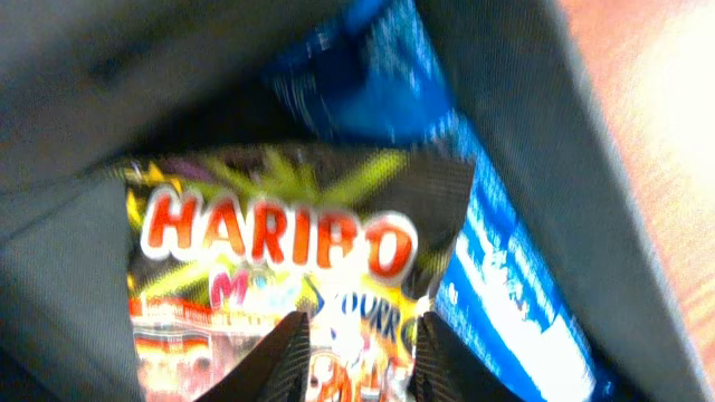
vertical aim offset for the blue packet near <355, 79>, gripper frame	Up 0.057 m.
the blue packet near <355, 79> forward separation from the fingertips along the gripper's axis	0.044 m.
